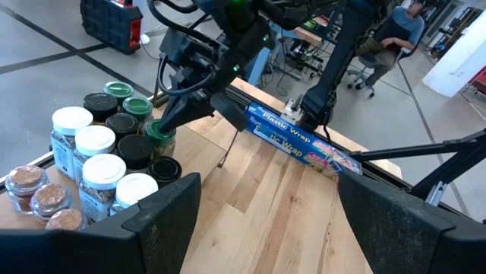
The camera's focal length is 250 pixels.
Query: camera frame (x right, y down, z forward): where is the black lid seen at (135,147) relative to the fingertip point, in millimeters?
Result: -152, -8, 210
